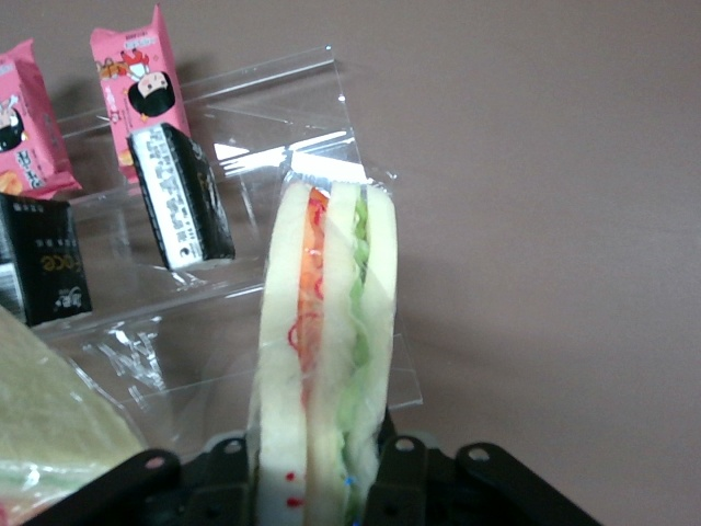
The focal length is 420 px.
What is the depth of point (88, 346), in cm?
36.0
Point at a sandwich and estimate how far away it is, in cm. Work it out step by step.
Position in the image: (330, 296)
Edges: (259, 349), (389, 362)
Span in the image = √((389 − 259)² + (362 − 349)²) = 131 px
Physical span ≈ 3.8 cm
Distance from the camera = focal length × physical span ÷ span in the image = 420 × 3.8 ÷ 131 = 12.2 cm
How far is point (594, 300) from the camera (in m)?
0.346
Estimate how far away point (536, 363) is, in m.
0.348
